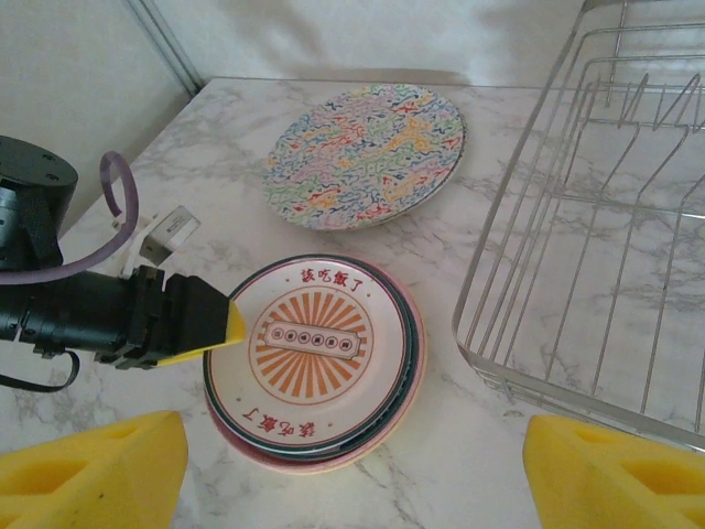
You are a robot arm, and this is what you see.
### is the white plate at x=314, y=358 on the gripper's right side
No

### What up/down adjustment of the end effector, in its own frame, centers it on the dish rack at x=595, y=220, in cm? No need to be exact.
Down: 6 centimeters

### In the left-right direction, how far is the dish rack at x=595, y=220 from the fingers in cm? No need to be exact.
Right: 22 centimeters

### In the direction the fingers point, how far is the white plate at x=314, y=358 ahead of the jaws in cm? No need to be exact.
Approx. 24 centimeters

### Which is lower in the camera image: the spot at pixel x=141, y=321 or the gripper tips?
The gripper tips

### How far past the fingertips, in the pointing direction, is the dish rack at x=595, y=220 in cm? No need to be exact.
Approx. 32 centimeters

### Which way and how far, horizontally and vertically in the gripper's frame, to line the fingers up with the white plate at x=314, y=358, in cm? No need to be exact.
Left: 4 centimeters / down: 16 centimeters

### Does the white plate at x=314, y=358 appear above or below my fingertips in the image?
Above

